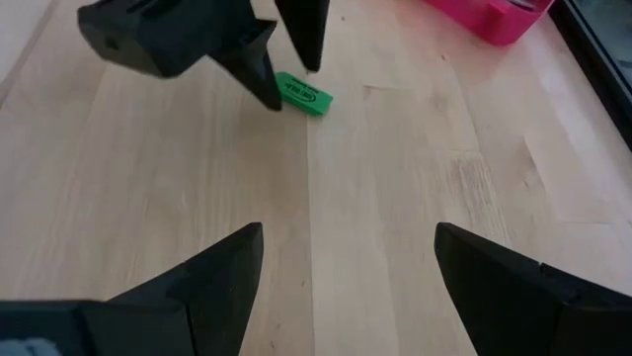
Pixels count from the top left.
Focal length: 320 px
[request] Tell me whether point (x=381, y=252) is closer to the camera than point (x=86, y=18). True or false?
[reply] false
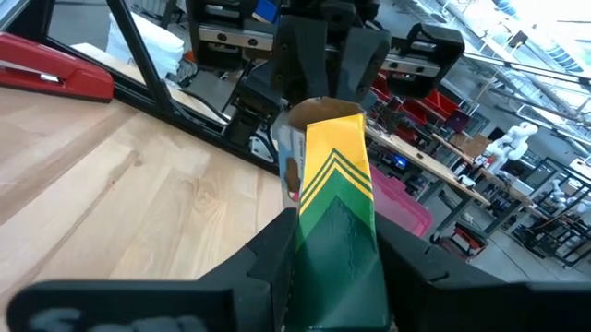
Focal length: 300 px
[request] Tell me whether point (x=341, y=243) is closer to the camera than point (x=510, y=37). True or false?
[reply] true
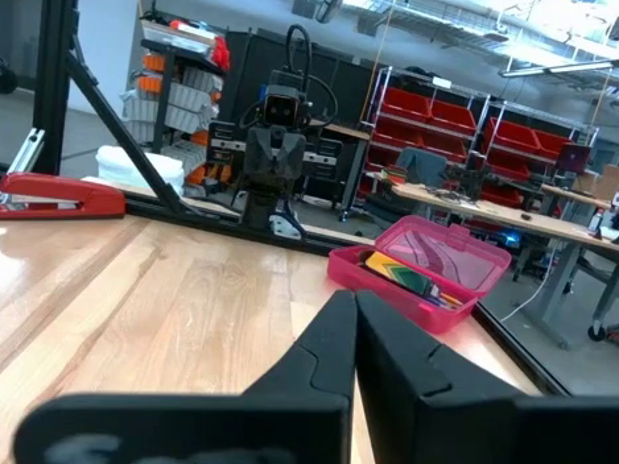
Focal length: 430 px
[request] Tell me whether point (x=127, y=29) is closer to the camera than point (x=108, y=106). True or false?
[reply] false
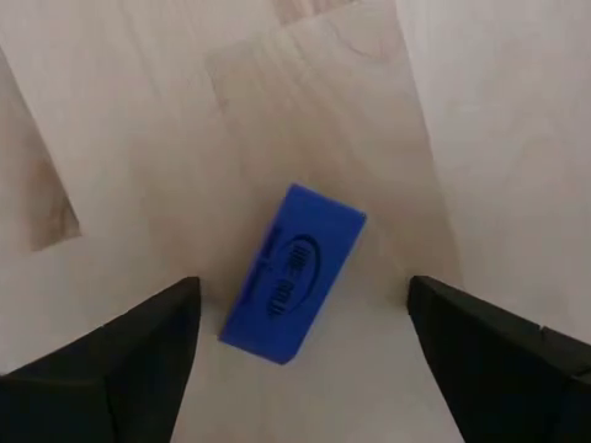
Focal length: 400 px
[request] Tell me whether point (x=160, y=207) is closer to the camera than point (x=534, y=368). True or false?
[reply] false
